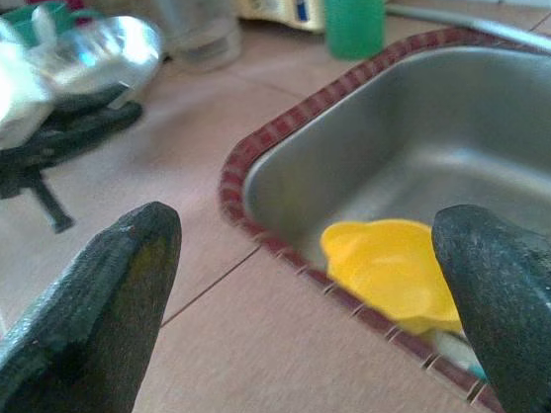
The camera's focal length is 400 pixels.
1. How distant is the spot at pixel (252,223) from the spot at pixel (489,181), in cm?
31.8 cm
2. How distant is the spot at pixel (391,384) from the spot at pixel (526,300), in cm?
12.2 cm
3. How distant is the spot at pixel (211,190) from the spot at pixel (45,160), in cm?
10.8 cm
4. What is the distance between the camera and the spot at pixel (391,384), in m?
0.172 m
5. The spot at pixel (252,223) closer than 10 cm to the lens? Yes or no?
no
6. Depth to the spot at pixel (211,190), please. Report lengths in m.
0.294 m
